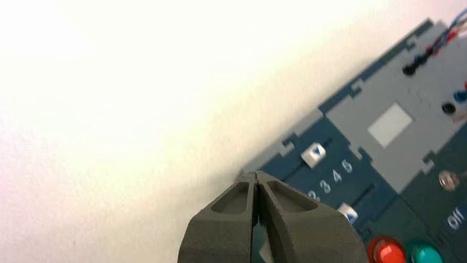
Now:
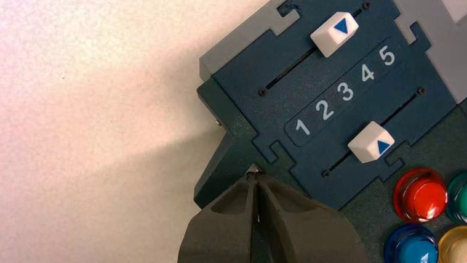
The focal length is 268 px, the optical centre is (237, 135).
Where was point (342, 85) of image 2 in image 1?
[322, 182]
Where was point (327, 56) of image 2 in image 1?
[311, 167]
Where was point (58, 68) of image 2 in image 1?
[142, 176]
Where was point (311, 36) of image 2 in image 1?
[301, 155]
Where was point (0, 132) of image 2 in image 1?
[97, 218]
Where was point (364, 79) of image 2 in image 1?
[335, 179]
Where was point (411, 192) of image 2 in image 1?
[380, 254]
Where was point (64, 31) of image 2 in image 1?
[150, 153]
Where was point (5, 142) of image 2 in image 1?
[98, 225]
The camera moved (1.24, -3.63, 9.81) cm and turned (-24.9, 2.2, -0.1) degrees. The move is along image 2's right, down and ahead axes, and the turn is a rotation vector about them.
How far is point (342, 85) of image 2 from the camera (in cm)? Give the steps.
Same point in image 1: (322, 182)
Lens distortion: small
Corrected for the turn = (322, 182) rotated by (24.9, -2.2, 0.1) degrees = (312, 64)
Shift in x = 312 - 342 = -30 px
Pixels from centre = 312 - 237 = 75 px
Depth = (focal length · move right - pixels from centre · move ahead) / shift = (268 · 1.24 - 75 · 9.81) / (-30) = (332.32 - 735.75) / (-30) = -403.43 / (-30) = 13.4 cm
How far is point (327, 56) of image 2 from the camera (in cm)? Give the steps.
Same point in image 1: (311, 167)
Lens distortion: small
Corrected for the turn = (311, 167) rotated by (24.9, -2.2, 0.1) degrees = (303, 48)
Shift in x = 303 - 327 = -24 px
Pixels from centre = 303 - 237 = 66 px
Depth = (focal length · move right - pixels from centre · move ahead) / shift = (268 · 1.24 - 66 · 9.81) / (-24) = (332.32 - 647.46) / (-24) = -315.14 / (-24) = 13.1 cm
